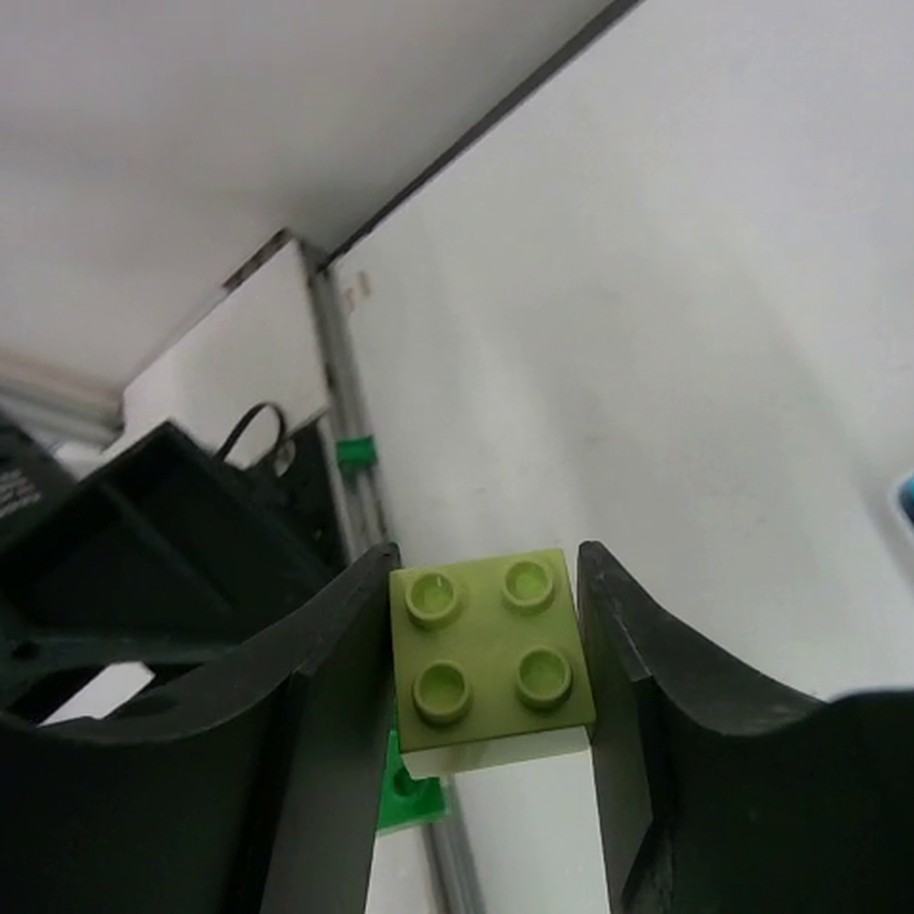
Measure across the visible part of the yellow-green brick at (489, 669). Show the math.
Physical size ≈ 3.0 cm
Opposite edges: (475, 561), (499, 736)
Size in pixels = √((499 - 475)² + (736 - 561)²) = 177 px
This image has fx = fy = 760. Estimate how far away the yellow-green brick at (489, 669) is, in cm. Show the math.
Depth = focal length × physical size / size in pixels = 760 × 3.0 / 177 = 12.9 cm
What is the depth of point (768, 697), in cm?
7.4
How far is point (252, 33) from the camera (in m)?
0.55
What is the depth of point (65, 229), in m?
0.63
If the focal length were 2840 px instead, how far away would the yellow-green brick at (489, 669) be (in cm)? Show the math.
Depth = focal length × physical size / size in pixels = 2840 × 3.0 / 177 = 48.1 cm
